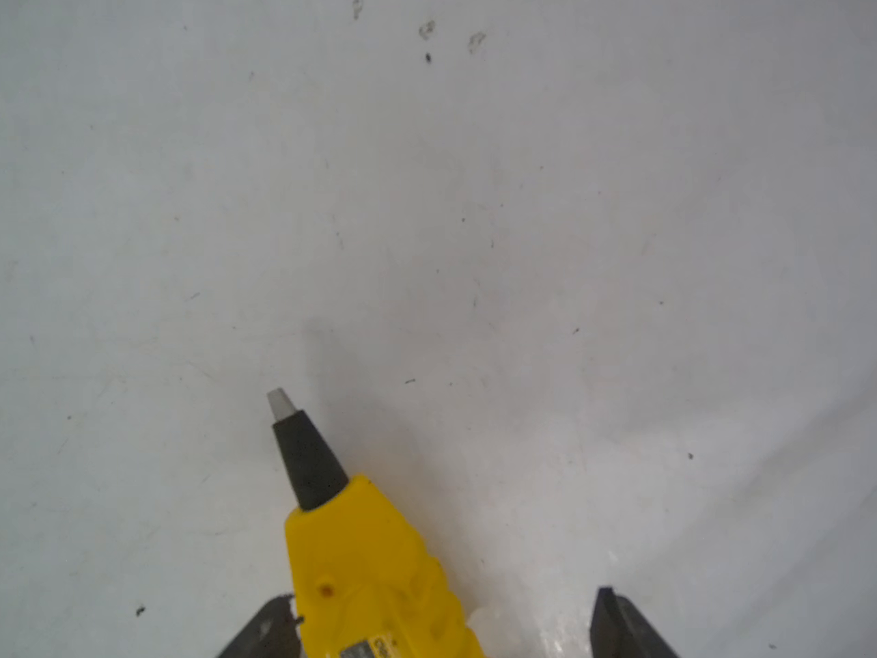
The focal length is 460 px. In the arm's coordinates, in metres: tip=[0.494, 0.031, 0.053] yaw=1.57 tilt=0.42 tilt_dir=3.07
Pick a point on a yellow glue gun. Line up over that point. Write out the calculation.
Yellow glue gun: pixel (378, 589)
Going straight down, the gripper lands at: (450, 576)
Gap right in the image ≈ -0.017 m
Gap up in the image ≈ 0.003 m
Image right, in the arm's axes = (cos(yaw), sin(yaw)) = (cos(1.57), sin(1.57)) = (0.001, 1.000)
Image up, in the arm's axes = (-sin(yaw), cos(yaw)) = (-1.000, 0.001)
Move = gap right × image right + gap up × image up = -0.017 × (0.001, 1.000) + 0.003 × (-1.000, 0.001) = (-0.003, -0.017) m
Goal = tip + move = (0.494, 0.031) + (-0.003, -0.017) = (0.491, 0.014) m
Length of the move = √((-0.003)² + (-0.017)²) = 0.017 m
Already lined up (within 0.02 m)? 0.017 < 0.02, so yes
